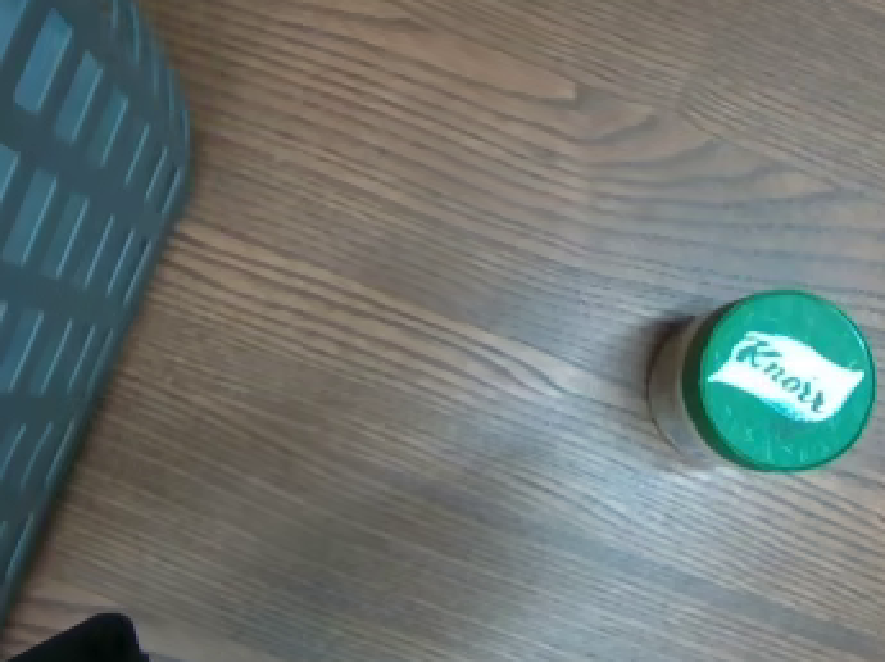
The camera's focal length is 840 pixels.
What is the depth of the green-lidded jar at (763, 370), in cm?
29.9
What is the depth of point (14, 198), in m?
0.210
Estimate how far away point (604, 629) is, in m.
0.367
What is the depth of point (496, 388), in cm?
37.0
